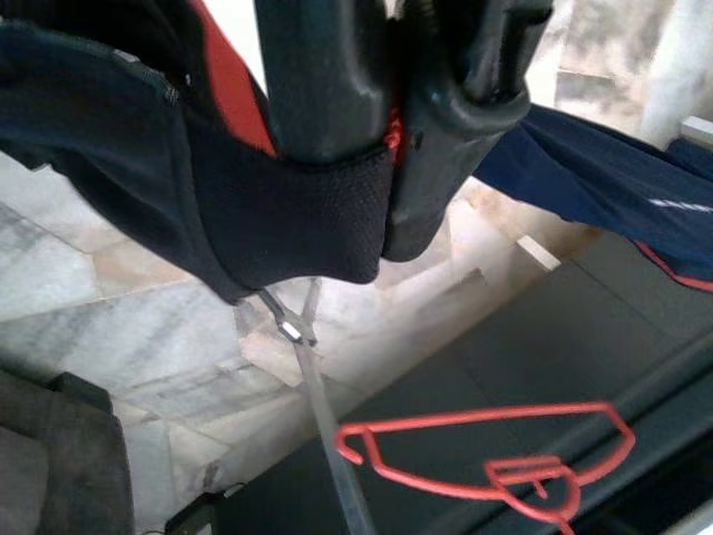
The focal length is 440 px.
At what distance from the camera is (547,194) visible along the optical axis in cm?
41.2

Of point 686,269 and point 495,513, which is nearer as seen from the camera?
point 686,269

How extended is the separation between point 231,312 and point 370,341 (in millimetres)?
443

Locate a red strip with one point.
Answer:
(228,89)

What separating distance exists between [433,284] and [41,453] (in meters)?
0.981

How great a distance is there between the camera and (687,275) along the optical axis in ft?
1.443

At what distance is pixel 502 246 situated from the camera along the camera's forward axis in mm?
1352

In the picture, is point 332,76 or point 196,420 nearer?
point 332,76

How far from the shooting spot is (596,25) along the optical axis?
1021 mm

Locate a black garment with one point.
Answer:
(279, 212)

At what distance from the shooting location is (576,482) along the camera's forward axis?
1.580ft

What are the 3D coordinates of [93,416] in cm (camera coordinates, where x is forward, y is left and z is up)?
(93.8, 57.3, -31.0)

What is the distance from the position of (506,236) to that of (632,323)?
452 millimetres

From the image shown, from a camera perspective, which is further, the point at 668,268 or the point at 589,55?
the point at 589,55

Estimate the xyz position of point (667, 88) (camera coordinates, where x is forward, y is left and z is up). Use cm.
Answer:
(122.0, -85.2, 50.8)

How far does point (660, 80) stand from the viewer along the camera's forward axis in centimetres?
119.3

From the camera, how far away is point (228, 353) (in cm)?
115.5

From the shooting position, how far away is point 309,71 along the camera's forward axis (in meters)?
0.079

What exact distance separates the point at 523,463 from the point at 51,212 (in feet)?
2.847
